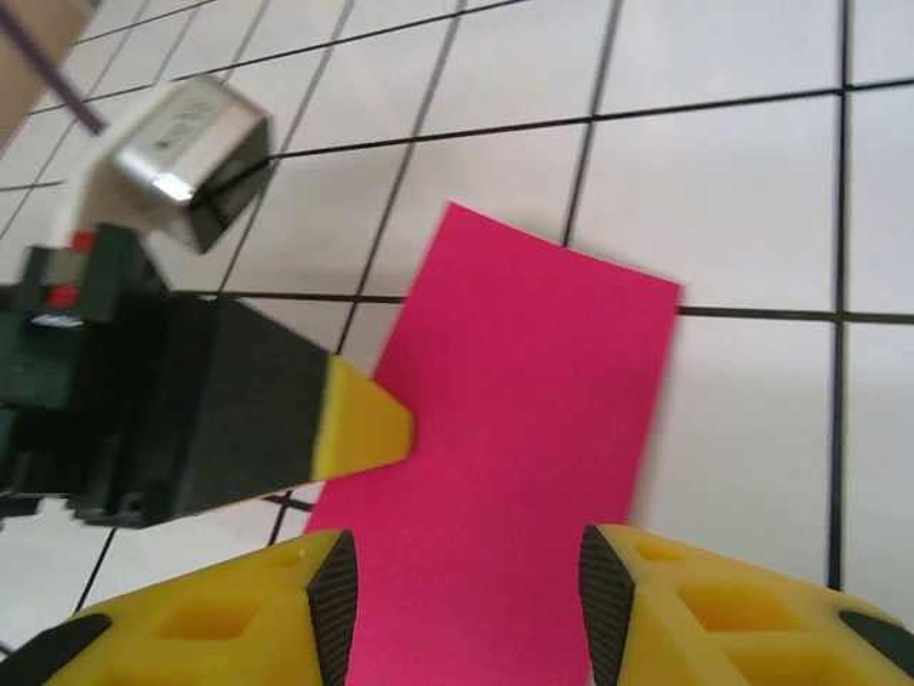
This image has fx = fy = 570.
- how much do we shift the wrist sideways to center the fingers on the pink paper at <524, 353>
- 0.022 meters right, roughly.
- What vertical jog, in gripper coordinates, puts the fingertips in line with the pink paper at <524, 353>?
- Move 0.020 meters down.
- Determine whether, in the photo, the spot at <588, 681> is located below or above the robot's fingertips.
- The spot at <588, 681> appears below the robot's fingertips in the photo.
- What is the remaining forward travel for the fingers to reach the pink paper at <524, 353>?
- About 0.114 meters.
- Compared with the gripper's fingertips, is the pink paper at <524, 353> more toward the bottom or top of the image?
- The pink paper at <524, 353> is nearer the top of the image than the gripper's fingertips.
